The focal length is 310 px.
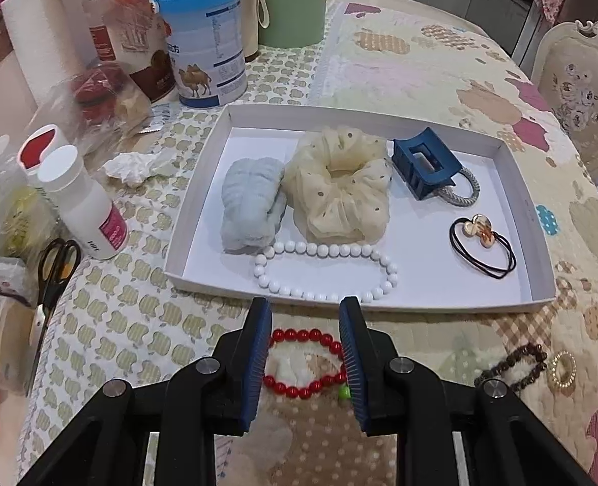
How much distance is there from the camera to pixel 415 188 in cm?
29.3

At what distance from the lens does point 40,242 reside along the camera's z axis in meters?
0.24

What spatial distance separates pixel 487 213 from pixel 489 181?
0.05m

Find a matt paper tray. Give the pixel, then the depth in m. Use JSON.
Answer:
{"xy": [433, 253], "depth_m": 0.263}

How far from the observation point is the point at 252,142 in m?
0.33

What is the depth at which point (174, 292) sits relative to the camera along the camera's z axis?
9.65 inches

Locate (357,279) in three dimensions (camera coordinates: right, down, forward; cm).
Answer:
(4.7, 3.0, 25.1)

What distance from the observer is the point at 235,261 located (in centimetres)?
25.8

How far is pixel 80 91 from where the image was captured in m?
0.27

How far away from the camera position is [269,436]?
19.3 cm

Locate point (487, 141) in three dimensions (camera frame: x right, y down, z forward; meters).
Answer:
(0.227, -0.119, 0.312)

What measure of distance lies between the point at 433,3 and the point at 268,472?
358.0 cm

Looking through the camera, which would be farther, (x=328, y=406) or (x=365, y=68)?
(x=365, y=68)

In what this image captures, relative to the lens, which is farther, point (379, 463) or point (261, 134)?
point (261, 134)

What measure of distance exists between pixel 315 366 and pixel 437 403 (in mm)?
167

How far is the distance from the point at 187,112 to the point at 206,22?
0.415 feet

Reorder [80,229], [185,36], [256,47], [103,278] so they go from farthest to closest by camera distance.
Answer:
[256,47] > [185,36] > [103,278] > [80,229]

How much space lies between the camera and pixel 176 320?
0.766 ft
